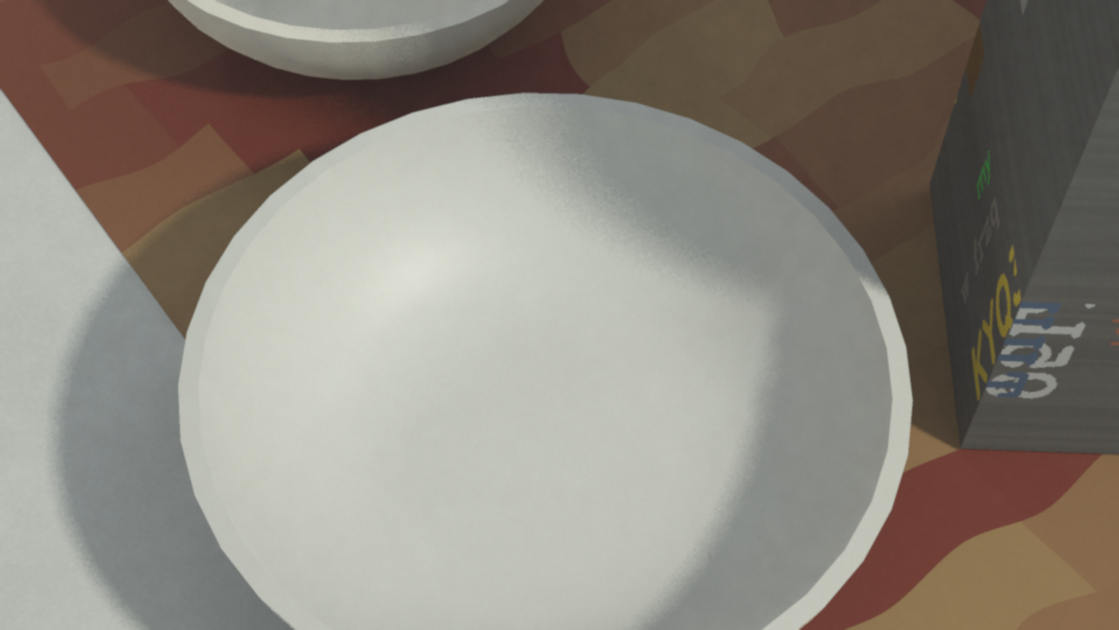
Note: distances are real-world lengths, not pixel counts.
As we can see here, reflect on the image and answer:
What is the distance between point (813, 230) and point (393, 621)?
0.302 ft

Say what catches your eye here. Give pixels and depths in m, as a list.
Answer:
- bowl (545,381): 0.291 m

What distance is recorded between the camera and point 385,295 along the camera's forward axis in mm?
294

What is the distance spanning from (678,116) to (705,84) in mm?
47

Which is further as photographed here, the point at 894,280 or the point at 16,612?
the point at 894,280

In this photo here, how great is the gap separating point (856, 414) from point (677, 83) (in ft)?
0.304

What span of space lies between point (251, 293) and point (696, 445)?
0.252ft

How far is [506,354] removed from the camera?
0.294 metres

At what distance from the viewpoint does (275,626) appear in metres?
0.269

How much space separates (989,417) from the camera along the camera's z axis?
0.919 ft

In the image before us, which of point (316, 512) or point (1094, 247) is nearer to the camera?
point (1094, 247)

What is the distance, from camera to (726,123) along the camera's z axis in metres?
0.330

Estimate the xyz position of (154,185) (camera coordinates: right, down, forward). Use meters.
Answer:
(-0.075, -0.024, 0.319)

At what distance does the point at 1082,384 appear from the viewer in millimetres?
271

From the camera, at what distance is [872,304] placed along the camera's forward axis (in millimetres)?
269

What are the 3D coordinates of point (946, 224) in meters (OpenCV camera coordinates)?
(0.069, -0.016, 0.305)

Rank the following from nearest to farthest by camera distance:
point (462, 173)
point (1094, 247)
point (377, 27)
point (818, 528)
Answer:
point (1094, 247), point (818, 528), point (462, 173), point (377, 27)

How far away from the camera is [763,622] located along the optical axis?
24.9 cm
